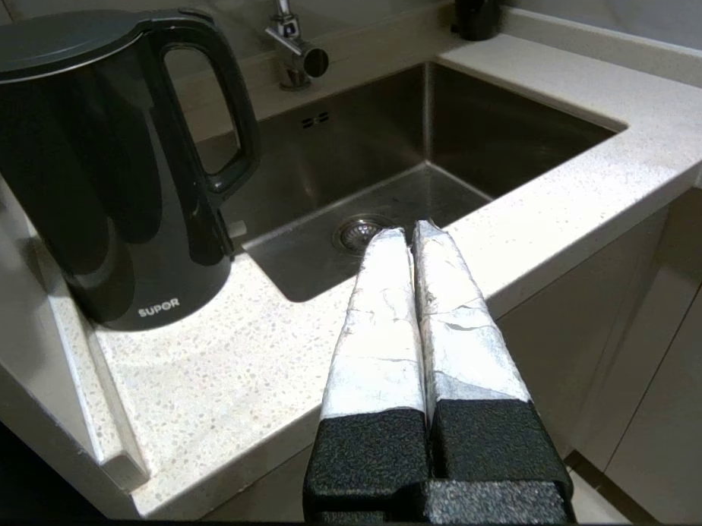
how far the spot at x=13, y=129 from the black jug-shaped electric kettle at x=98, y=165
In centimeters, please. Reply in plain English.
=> Roughly 5.2cm in a straight line.
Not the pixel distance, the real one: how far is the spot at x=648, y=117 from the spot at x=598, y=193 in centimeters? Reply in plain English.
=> Around 20.6cm, point to point.
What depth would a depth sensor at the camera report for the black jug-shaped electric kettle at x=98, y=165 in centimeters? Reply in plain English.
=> Maybe 34.8cm.
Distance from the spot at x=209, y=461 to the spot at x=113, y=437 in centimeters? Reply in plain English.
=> About 6.4cm.
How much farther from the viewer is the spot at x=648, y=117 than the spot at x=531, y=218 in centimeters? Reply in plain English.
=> Around 13.8cm, I think.
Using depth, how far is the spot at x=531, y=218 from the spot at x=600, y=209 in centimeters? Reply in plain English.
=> I get 7.7cm.
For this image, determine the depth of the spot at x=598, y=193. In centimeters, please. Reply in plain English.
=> Maybe 53.9cm.
